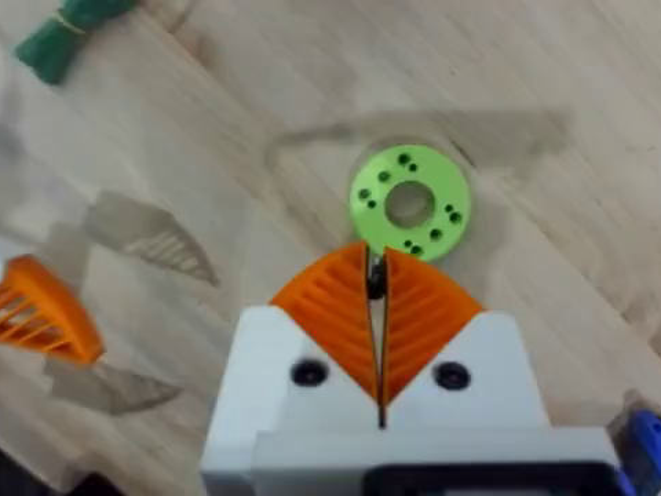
Tell me the distance from the viewpoint to the point at (572, 232). (in centimeters)
Answer: 37.6
Tell me which of the point at (55, 458) and the point at (647, 239) is more distant from the lens.
Answer: point at (55, 458)
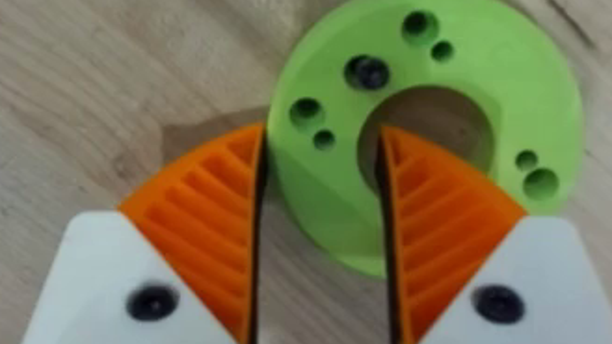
Tell me the distance from the viewpoint to the point at (0, 263). (in centimeters)
Answer: 22.6
Tell me which of the point at (506, 300) and the point at (456, 119) is more distant from the lens.
Answer: point at (456, 119)
